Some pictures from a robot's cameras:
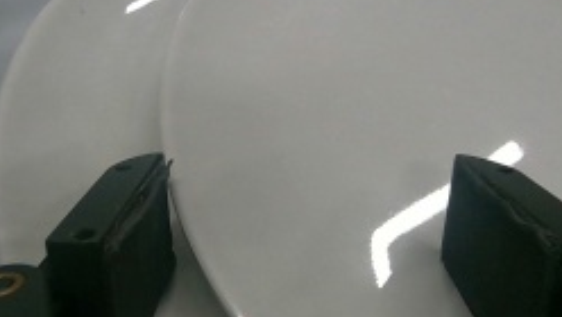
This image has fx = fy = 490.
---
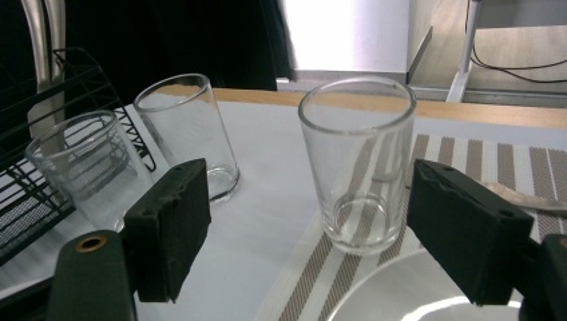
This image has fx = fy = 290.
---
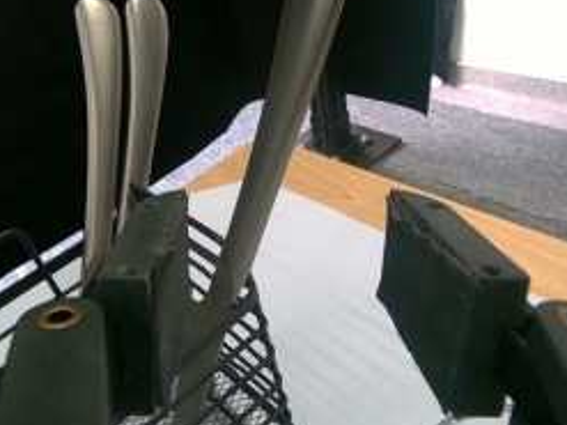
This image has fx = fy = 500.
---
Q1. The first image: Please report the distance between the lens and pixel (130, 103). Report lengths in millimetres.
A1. 111

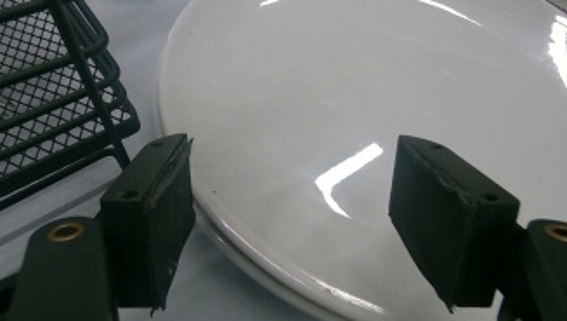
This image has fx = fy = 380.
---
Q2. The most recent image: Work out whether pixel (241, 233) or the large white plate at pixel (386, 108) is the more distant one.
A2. large white plate at pixel (386, 108)

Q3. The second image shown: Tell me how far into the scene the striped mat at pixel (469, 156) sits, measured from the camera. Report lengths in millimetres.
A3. 259

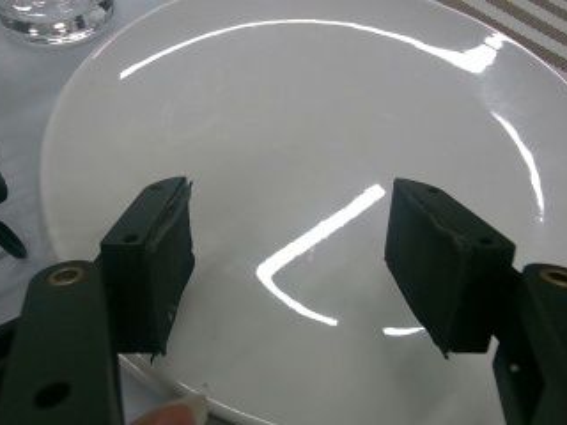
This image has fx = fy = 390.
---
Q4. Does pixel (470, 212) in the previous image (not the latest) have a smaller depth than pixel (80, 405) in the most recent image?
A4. nope

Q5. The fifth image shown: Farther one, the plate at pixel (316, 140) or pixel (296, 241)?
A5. plate at pixel (316, 140)

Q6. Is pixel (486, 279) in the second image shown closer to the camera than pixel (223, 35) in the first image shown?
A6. yep

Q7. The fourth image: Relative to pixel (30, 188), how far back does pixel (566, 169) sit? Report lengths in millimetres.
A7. 32

